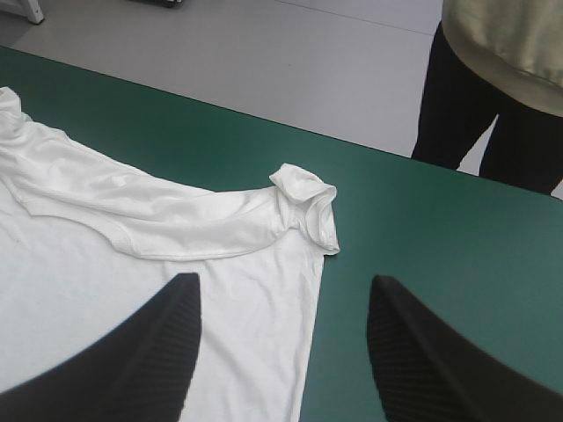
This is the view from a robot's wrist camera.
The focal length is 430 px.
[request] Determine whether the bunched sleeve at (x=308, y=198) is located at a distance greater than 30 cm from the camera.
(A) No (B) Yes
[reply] (B)
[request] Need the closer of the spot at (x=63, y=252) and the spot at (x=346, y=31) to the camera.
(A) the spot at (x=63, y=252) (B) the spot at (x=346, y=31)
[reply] (A)
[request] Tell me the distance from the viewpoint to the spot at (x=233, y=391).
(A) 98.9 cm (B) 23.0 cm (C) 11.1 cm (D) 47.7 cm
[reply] (D)
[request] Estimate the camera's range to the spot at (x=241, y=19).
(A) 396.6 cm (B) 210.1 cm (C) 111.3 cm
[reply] (B)
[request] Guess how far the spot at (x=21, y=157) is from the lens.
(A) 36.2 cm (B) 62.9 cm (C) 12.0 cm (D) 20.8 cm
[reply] (B)
